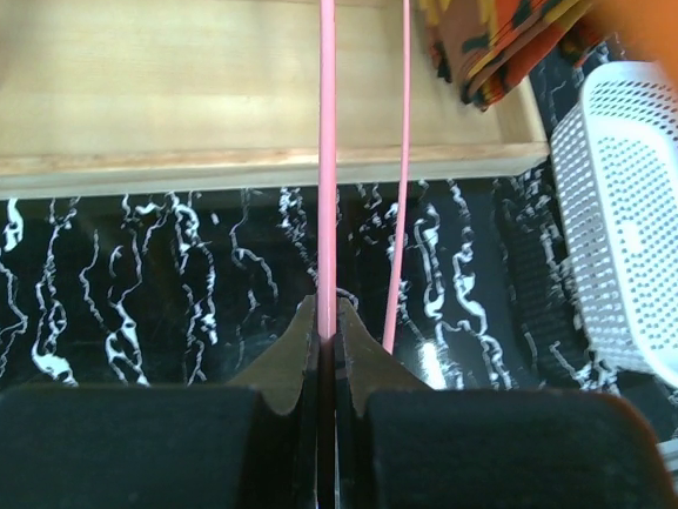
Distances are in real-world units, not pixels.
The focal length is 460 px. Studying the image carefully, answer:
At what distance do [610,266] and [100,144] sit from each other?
0.50 m

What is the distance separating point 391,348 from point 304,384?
1.211 feet

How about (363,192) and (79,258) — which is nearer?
(79,258)

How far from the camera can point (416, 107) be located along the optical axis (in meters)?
0.52

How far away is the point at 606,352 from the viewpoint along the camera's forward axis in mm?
474

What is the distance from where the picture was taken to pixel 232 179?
0.42m

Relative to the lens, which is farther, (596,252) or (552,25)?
(596,252)

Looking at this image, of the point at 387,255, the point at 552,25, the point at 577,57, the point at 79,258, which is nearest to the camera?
the point at 552,25

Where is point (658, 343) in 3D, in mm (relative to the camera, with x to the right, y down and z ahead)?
(364, 102, 518)

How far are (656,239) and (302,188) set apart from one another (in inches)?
17.34

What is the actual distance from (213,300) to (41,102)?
9.45 inches

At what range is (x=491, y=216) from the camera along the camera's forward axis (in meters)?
0.51

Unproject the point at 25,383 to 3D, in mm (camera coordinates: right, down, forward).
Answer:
(-248, 102, 357)

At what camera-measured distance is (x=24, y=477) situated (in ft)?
0.10

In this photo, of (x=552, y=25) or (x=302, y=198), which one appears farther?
(x=302, y=198)

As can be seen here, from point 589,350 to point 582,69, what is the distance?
1.228ft

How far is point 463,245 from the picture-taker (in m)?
0.49

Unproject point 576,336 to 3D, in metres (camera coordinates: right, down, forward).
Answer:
(0.260, 0.090, 0.499)

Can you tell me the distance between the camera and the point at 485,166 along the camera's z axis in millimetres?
491

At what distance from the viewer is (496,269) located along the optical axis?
495mm

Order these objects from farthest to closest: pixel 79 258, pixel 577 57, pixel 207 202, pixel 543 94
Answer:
pixel 543 94 → pixel 207 202 → pixel 79 258 → pixel 577 57

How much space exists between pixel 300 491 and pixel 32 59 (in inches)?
19.70

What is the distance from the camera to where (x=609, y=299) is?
44.6cm
